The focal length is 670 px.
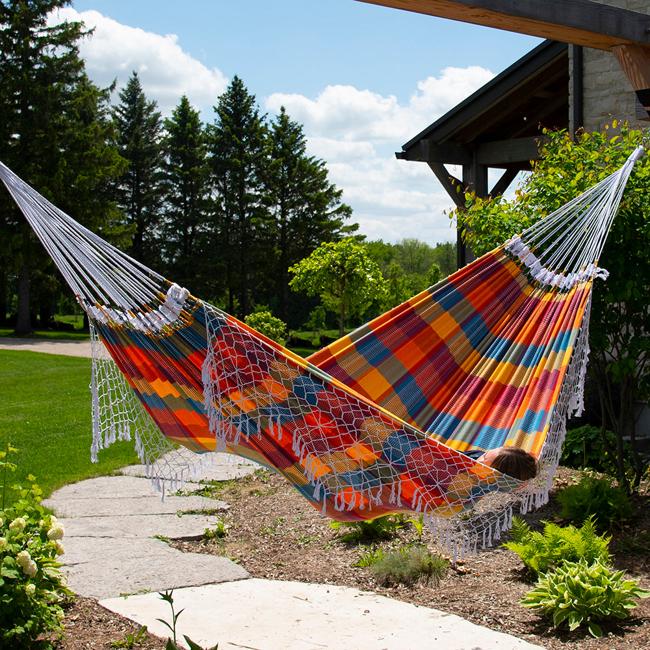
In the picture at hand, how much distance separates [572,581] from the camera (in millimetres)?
2109

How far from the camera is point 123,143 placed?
20.0m

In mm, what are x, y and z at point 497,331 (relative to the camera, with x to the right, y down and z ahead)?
(628, 25, 2455)

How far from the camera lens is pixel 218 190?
1850 cm

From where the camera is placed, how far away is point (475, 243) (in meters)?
3.32

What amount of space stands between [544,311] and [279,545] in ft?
4.93

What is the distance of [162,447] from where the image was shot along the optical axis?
6.47 ft

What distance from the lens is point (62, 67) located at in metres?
13.2

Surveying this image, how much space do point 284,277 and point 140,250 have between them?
4454 mm

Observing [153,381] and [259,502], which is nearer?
[153,381]

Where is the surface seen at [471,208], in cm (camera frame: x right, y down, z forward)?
(72, -57, 332)

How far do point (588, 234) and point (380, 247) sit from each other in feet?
71.6

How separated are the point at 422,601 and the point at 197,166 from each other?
1832 centimetres

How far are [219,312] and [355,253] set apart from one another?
6646 mm

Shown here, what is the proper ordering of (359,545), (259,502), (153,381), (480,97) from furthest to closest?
(480,97)
(259,502)
(359,545)
(153,381)

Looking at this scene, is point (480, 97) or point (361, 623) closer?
point (361, 623)

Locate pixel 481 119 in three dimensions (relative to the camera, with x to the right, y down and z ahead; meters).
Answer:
(1.34, -1.76, 5.78)

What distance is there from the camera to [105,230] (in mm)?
15203

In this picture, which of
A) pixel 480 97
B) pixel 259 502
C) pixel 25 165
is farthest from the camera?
pixel 25 165

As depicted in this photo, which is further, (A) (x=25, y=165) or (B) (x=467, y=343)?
(A) (x=25, y=165)

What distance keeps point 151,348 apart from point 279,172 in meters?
17.4

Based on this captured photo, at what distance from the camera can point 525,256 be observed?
95.3 inches

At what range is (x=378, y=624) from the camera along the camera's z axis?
6.80 ft
